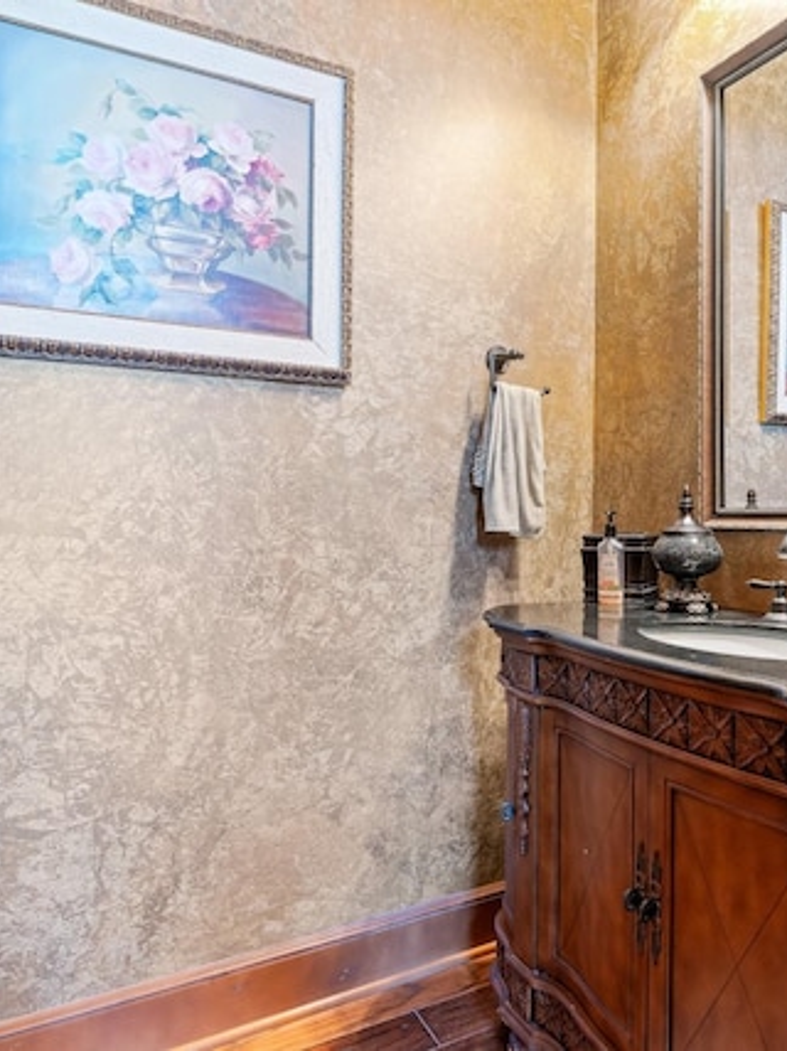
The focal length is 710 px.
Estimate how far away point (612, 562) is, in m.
1.665
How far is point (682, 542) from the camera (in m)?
1.586
